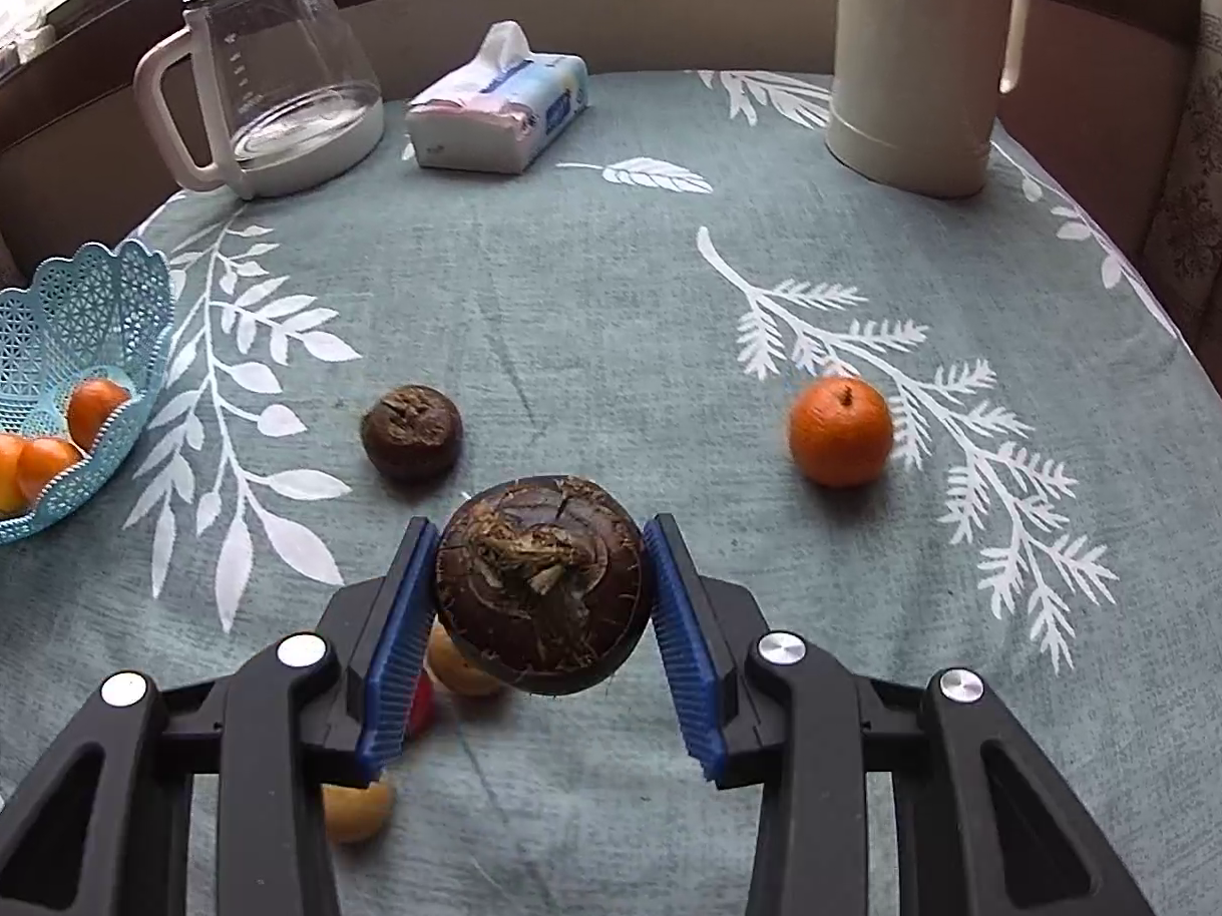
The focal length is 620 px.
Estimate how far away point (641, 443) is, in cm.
23.4
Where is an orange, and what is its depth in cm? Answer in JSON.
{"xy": [839, 421], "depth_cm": 19.0}
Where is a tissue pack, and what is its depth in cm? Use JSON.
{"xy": [505, 104], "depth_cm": 38.7}
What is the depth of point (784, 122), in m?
0.427
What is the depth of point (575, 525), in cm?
10.9
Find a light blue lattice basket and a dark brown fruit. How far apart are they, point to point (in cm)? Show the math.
Light blue lattice basket: at (98, 313), depth ≈ 32.3 cm
Dark brown fruit: at (544, 592), depth ≈ 9.9 cm
Offset across the image ≈ 29.7 cm
Depth offset = 32.3 − 9.9 = 22.4 cm
Total distance = √(offset across the image² + depth offset²) = √(29.7² + 22.4²) = 37.2 cm
